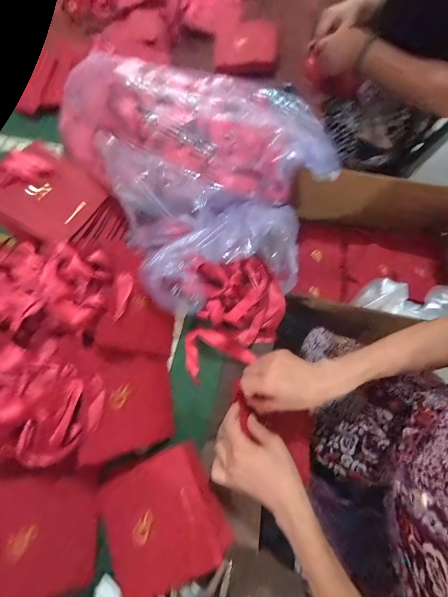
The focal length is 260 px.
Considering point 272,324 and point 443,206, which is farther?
point 443,206

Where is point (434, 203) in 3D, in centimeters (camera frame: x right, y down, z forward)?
(55.0, -24.9, 68.4)

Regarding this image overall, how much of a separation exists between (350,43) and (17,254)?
2.853 feet

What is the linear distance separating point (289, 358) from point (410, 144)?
823 mm

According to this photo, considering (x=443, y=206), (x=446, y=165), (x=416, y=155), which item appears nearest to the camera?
(x=443, y=206)

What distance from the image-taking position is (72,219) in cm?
45.1

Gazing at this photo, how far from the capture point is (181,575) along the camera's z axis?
333mm

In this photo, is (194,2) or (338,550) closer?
(338,550)

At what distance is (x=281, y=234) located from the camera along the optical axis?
448 mm

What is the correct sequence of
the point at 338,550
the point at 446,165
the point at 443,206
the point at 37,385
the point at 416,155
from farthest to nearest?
the point at 446,165 > the point at 416,155 > the point at 443,206 > the point at 338,550 > the point at 37,385

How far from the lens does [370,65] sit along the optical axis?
0.67 m

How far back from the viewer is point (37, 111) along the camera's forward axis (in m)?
0.62

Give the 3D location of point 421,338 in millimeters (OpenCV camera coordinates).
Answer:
(263, 54, 347)

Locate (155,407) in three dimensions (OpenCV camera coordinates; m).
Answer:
(-0.107, 0.169, 0.406)

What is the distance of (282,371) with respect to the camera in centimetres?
34.6

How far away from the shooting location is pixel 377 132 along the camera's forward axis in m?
0.71

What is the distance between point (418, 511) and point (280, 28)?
127.2 cm

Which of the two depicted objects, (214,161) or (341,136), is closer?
(214,161)

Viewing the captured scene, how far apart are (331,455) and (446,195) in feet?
2.23

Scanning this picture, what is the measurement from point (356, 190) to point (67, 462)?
0.86 metres

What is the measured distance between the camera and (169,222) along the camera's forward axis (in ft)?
1.36

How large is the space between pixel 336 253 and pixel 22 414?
0.82m

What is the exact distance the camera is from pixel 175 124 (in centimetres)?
38.8
